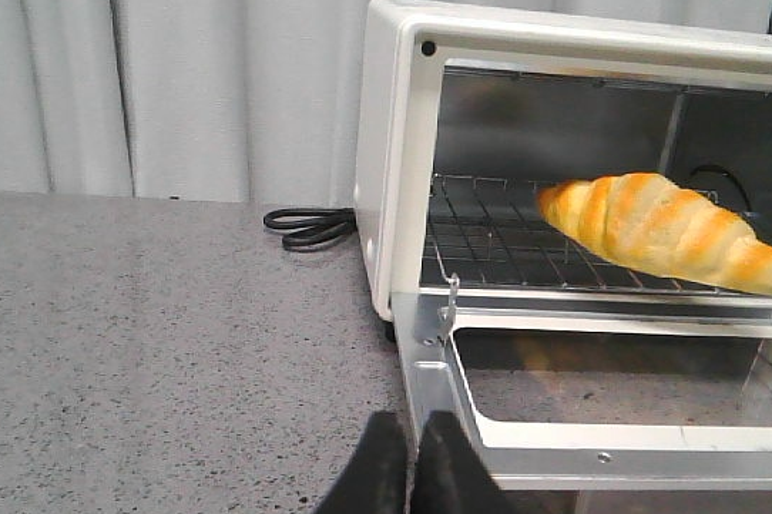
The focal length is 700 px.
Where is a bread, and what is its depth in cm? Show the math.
Location: (650, 227)
Edges: (652, 273), (679, 188)
Span in pixels = sqrt((679 - 652)^2 + (273 - 188)^2) = 89 px
Actual span: about 5.4 cm
Depth = focal length * actual span / span in pixels = 700 * 5.4 / 89 = 42.5 cm
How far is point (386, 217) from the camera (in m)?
0.410
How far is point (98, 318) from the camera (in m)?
0.456
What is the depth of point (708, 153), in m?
0.588
